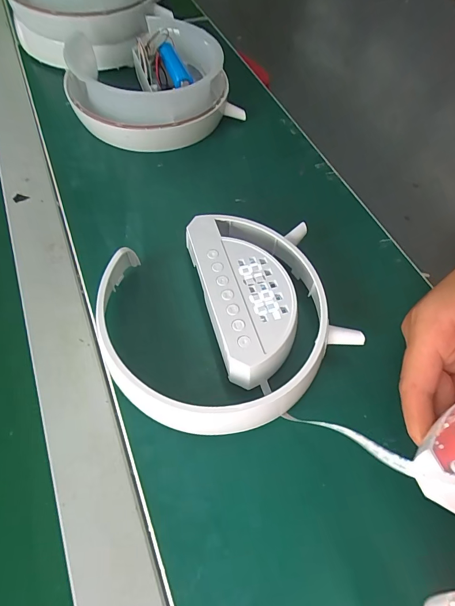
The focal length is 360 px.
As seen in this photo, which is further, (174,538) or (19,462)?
(19,462)

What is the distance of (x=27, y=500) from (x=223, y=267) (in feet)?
0.586

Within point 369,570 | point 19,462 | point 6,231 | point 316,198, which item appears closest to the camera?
point 369,570

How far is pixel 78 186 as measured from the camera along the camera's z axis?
32.3 cm

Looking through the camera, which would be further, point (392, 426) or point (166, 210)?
point (166, 210)

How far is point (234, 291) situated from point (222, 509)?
0.411 feet

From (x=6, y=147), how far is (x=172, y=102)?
0.162m

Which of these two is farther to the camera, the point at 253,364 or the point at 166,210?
the point at 166,210

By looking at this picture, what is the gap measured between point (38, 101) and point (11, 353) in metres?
0.302

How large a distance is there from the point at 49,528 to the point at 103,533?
0.115ft

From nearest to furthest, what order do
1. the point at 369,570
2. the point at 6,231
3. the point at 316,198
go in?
1. the point at 369,570
2. the point at 6,231
3. the point at 316,198

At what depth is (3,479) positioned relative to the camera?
0.212 meters

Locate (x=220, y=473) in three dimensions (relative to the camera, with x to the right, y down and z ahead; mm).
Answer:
(-4, 97, 208)

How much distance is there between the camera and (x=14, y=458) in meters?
0.217

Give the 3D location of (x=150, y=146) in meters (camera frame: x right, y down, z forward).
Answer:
(-0.073, -0.149, 0.344)

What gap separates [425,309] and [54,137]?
0.362 m

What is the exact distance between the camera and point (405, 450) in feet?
0.717

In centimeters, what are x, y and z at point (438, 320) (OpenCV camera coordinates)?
(11.7, 1.0, 20.0)

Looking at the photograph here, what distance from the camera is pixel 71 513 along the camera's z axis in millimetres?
195

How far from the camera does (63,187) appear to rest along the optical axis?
12.63 inches

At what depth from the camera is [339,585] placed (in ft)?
0.608

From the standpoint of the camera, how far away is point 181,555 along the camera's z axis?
0.624ft

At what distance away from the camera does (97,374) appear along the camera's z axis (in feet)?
0.771
